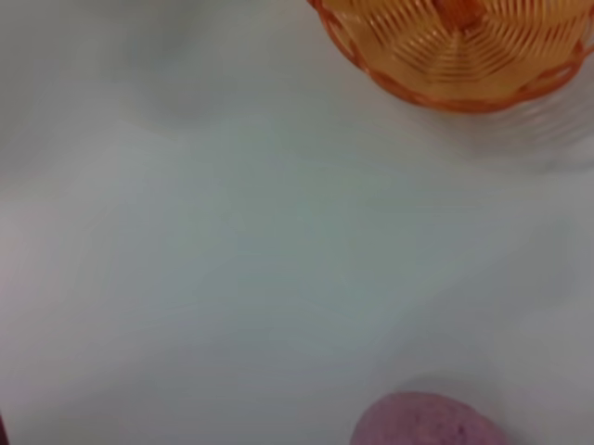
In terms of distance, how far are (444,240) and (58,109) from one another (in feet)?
0.681

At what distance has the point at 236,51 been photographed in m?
0.284

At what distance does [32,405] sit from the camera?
263 mm

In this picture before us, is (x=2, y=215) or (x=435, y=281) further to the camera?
(x=2, y=215)

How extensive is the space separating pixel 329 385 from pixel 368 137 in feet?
0.369

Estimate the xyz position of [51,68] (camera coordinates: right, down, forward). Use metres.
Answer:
(-0.135, -0.083, 0.304)

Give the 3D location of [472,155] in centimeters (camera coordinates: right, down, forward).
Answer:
(7.5, -3.0, 25.0)

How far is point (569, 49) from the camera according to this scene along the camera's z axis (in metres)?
0.211

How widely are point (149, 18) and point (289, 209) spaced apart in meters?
0.131

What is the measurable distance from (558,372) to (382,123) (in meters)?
0.129

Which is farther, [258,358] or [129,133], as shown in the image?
[129,133]

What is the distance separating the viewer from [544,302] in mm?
231

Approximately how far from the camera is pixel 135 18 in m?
0.300

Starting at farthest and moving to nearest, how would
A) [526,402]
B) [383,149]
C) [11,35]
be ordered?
[11,35]
[383,149]
[526,402]

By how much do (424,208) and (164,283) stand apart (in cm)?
12.4

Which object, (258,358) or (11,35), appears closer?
(258,358)

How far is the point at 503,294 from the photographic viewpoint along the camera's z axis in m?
0.235

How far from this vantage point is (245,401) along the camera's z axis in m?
0.244

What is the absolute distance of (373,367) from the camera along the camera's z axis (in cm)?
23.7

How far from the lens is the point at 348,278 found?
0.813ft

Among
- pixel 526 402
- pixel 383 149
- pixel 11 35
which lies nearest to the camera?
pixel 526 402

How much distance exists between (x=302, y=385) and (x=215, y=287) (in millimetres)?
59

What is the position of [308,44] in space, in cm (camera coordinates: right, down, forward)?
(0.3, -8.8, 27.7)
